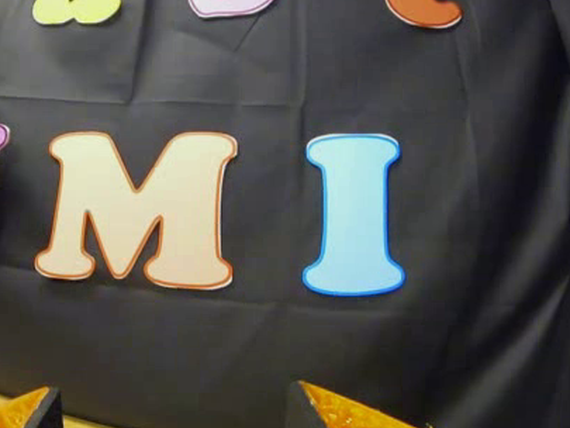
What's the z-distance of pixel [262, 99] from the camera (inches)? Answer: 31.0
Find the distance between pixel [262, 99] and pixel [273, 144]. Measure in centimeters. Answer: 10.0
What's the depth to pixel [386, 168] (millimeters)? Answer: 760
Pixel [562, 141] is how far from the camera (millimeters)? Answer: 750
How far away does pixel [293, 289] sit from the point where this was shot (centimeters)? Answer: 72.8
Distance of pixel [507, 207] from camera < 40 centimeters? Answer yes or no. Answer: no
